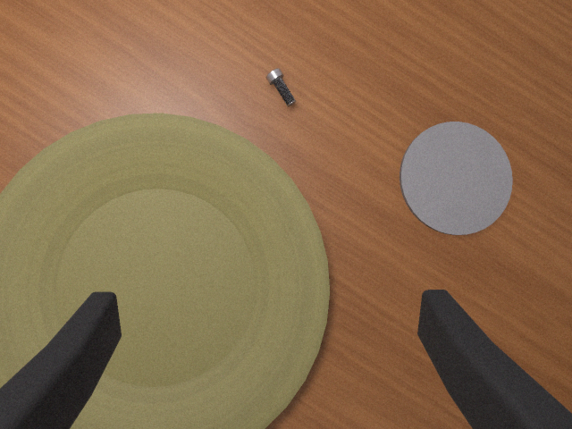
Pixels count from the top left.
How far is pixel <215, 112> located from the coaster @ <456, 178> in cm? 18.7 centimetres.
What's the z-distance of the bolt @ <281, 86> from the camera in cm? 34.7 centimetres.
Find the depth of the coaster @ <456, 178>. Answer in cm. 36.1 centimetres.
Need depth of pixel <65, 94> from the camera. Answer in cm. 33.9 centimetres.
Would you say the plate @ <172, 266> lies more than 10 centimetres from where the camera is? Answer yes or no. Yes.
